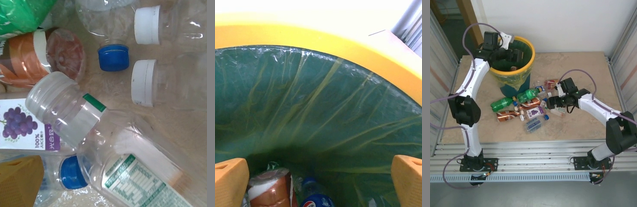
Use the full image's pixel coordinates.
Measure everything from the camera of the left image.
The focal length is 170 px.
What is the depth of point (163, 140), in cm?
17.8
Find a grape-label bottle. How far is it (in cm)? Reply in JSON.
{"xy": [18, 127], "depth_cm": 17.8}
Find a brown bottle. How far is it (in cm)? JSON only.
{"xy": [31, 58], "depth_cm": 14.4}
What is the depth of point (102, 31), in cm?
18.3
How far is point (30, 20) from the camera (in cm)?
13.5
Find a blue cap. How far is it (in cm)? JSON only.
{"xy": [113, 58], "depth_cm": 16.5}
